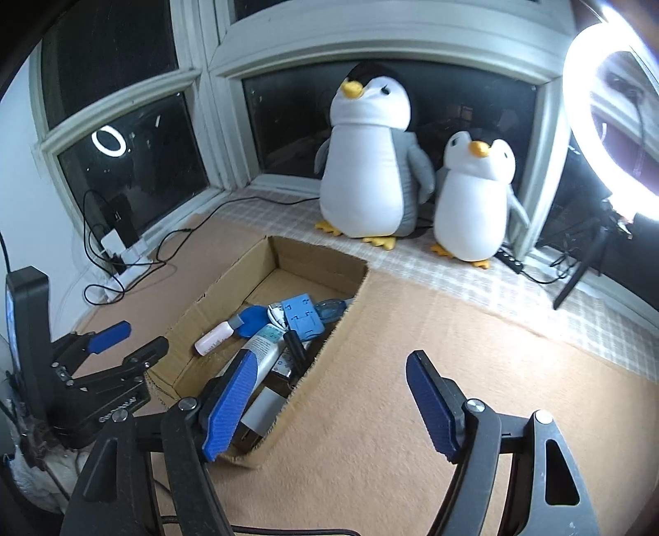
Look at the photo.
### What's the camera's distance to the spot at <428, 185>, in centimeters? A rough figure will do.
About 35 cm.

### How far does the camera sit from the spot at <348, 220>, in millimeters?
About 411 mm.

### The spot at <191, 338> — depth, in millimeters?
About 287 mm.

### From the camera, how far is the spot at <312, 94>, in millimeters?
About 424 mm.

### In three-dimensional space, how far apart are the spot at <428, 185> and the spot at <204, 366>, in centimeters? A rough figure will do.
About 41 cm.

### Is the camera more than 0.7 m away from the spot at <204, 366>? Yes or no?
No.

